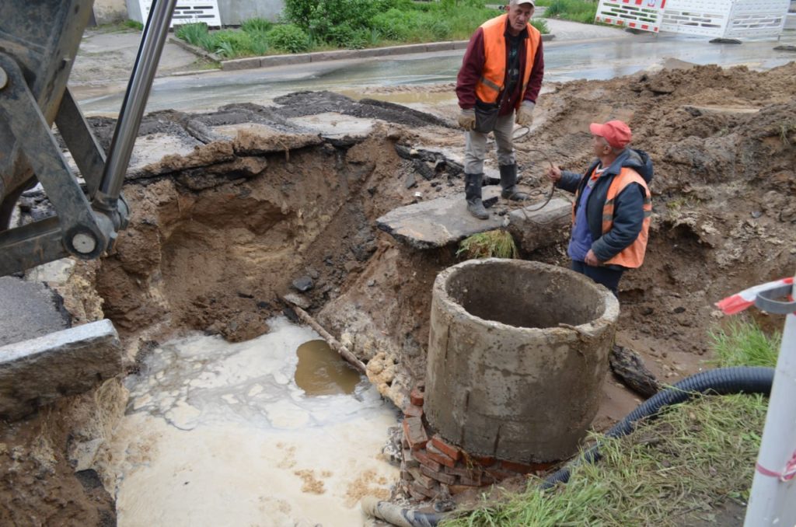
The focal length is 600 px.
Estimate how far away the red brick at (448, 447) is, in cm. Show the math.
Edge pixels: (431, 437), (460, 457)
Real size: about 23.4 cm
Size in the image = sqrt((460 - 431)^2 + (457 - 437)^2) = 35 px
Distance = focal length * real size / size in the image = 600 * 23.4 / 35 = 401.1 cm
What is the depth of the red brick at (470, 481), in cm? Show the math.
Edge pixels: (459, 481), (480, 481)
Real size: about 14.0 cm
Size in the image = 480 - 459 = 21 px
Distance = focal length * real size / size in the image = 600 * 14.0 / 21 = 400.0 cm
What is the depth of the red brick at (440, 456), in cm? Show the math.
Edge pixels: (426, 444), (453, 468)
Real size: about 23.8 cm
Size in the image = sqrt((453 - 426)^2 + (468 - 444)^2) = 36 px
Distance = focal length * real size / size in the image = 600 * 23.8 / 36 = 396.7 cm
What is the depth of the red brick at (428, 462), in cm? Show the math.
Edge pixels: (412, 450), (438, 471)
Real size: about 23.1 cm
Size in the image = sqrt((438 - 412)^2 + (471 - 450)^2) = 33 px
Distance = focal length * real size / size in the image = 600 * 23.1 / 33 = 420.0 cm
